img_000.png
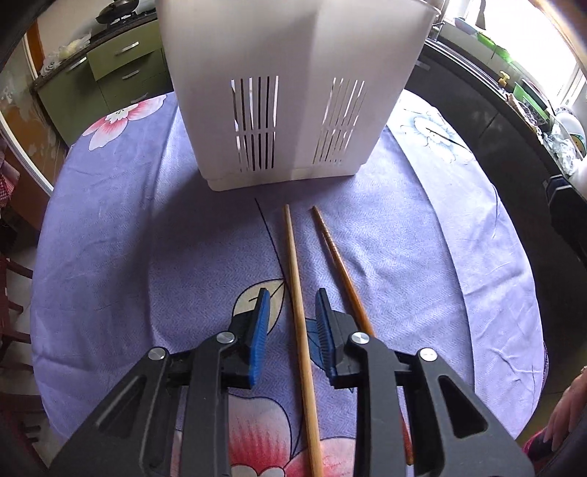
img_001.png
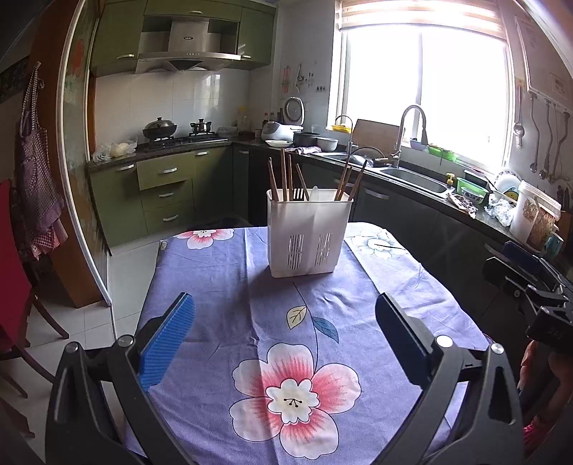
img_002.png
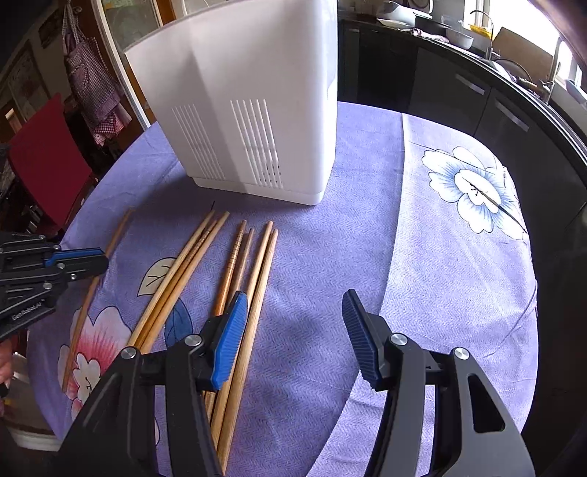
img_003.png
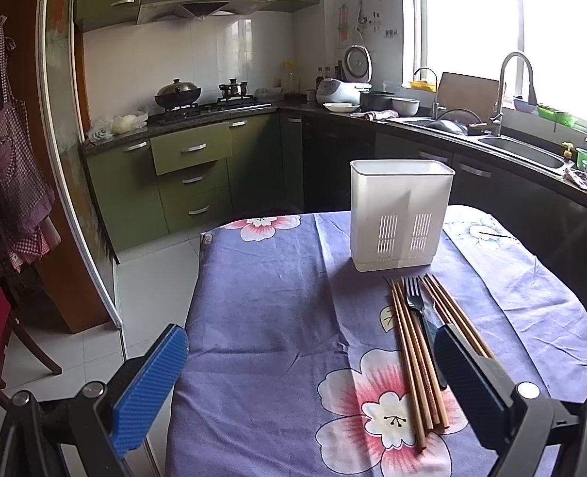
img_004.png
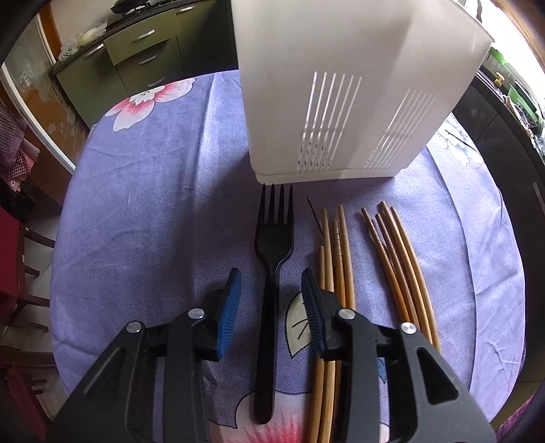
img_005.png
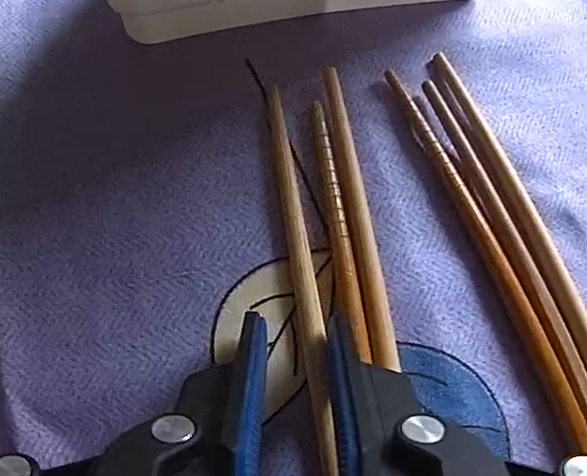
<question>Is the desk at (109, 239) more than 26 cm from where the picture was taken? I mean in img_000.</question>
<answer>no</answer>
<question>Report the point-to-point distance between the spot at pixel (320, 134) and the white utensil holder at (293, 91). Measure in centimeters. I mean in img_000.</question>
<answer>around 3.9 cm</answer>
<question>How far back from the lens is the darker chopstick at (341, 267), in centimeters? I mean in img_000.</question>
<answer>around 15.0 cm</answer>
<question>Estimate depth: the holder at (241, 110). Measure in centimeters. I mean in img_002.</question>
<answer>around 11.6 cm</answer>
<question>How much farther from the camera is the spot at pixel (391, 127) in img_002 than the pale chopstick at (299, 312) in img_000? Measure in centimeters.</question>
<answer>10.4 cm</answer>
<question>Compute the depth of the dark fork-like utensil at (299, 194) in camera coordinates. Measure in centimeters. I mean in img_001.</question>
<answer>around 39.7 cm</answer>
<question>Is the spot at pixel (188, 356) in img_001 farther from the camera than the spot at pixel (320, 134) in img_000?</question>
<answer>yes</answer>
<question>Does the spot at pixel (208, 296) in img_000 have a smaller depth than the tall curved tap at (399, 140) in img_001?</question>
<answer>yes</answer>
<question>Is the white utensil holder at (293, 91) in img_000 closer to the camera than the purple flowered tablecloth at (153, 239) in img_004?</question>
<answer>yes</answer>
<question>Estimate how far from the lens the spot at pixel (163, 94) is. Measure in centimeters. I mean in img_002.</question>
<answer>around 11.3 cm</answer>
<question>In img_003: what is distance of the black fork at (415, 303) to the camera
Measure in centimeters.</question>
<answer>around 36.7 cm</answer>
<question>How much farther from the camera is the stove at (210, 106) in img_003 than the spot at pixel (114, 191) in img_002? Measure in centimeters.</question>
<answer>165.6 cm</answer>
